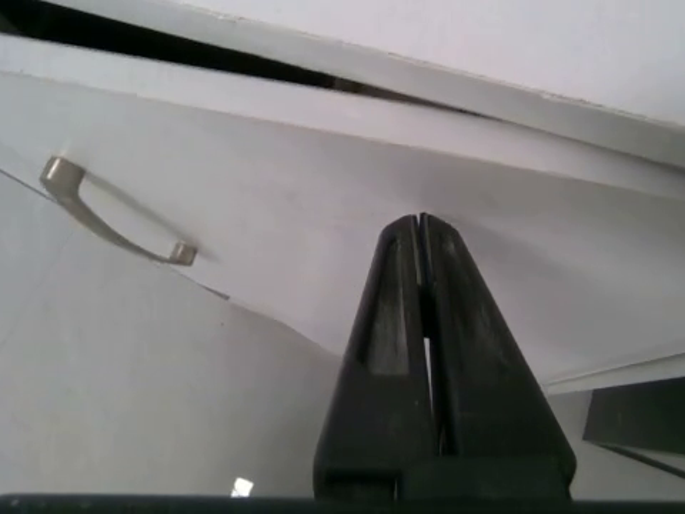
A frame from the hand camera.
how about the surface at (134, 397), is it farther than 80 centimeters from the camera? yes
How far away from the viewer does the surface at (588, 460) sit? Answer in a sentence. It's about 84.7 centimeters away.
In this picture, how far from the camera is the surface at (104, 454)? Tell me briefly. 103.4 centimeters.
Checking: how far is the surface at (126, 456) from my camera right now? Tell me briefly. Roughly 102.3 centimeters.
